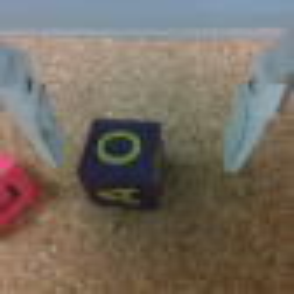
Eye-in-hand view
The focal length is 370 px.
the purple block grasp width = 38 mm.
